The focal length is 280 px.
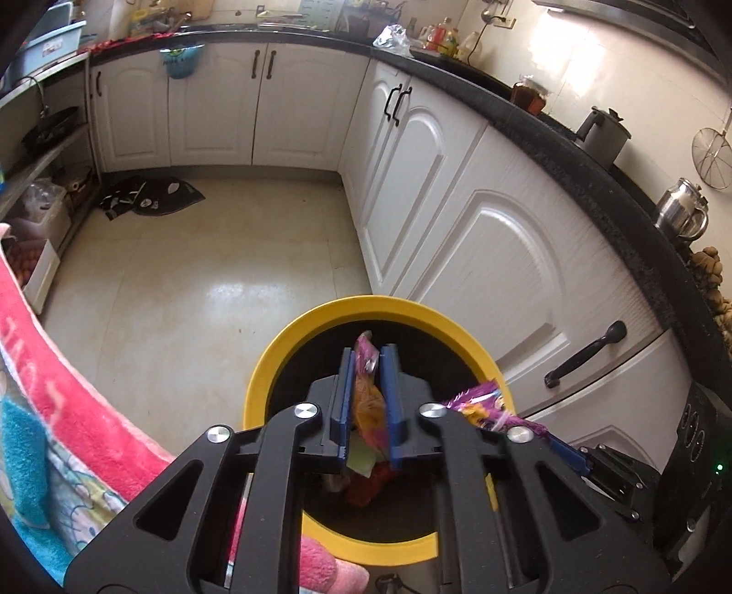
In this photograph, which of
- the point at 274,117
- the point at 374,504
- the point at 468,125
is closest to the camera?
the point at 374,504

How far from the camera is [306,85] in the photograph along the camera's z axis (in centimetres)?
88.8

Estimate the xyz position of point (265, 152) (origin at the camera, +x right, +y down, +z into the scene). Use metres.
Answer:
(-0.450, -0.625, 1.104)

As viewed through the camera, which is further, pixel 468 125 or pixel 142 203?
pixel 142 203

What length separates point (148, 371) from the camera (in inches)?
22.87

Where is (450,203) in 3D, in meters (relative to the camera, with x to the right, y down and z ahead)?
(0.154, -0.159, 0.479)

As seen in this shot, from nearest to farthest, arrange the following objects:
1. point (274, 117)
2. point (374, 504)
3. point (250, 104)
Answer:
1. point (374, 504)
2. point (250, 104)
3. point (274, 117)

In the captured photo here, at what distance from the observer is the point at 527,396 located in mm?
306

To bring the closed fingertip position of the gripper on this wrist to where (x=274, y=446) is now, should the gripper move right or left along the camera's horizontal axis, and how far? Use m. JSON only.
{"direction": "left", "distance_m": 0.023}

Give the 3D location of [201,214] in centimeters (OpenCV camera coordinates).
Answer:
(-68.0, -32.0, 100.1)

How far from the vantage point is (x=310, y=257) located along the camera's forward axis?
1.018 m

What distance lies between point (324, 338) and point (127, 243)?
1.047 meters

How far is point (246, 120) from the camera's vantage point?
950 millimetres

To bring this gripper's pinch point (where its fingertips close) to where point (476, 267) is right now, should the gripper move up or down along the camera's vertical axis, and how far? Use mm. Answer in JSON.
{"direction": "up", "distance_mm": 72}

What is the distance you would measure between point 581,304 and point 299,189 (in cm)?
125.8

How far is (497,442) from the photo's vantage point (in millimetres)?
69

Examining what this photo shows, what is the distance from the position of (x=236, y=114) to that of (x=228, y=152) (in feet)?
0.633

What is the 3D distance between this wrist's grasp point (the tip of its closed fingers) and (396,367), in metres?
0.032

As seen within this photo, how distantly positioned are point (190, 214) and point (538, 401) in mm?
1258

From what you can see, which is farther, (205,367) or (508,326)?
(205,367)

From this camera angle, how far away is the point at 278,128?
102.3 cm

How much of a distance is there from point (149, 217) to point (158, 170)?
28.7cm

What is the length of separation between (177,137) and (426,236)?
3.768 feet

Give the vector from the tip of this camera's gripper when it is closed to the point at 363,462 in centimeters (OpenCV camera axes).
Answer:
(-0.2, 18.9, 18.9)

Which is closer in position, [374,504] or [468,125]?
[374,504]

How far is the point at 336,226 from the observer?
1155mm

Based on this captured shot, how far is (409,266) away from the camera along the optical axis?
633mm
